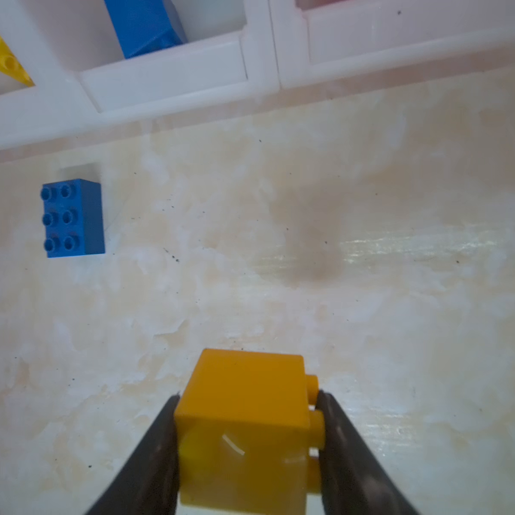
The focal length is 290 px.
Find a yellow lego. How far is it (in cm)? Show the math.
Pixel: (249, 426)
Endpoints: (176, 426), (324, 437)
Span in pixels = sqrt((324 - 176)**2 + (437 - 426)**2) = 148 px
Actual span ~ 4.1 cm
Distance from the camera = focal length * actual span / span in pixels = 290 * 4.1 / 148 = 8.0 cm
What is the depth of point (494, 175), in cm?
15.0
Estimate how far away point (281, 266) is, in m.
0.179
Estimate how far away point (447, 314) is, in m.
0.157
